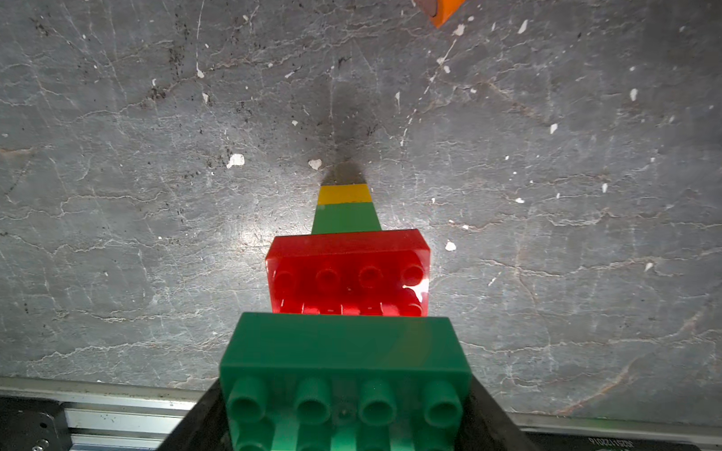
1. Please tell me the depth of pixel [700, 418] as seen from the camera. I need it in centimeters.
Depth: 31.2 centimeters.
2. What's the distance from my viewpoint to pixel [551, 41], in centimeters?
About 18.5 centimeters from the camera.
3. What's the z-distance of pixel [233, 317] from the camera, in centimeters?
The depth is 23.2 centimeters.
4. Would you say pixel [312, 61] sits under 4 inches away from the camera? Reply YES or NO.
NO.
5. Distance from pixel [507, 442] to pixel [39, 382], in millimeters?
About 358 millimeters apart.
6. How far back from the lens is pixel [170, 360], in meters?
It's about 0.242 meters away.
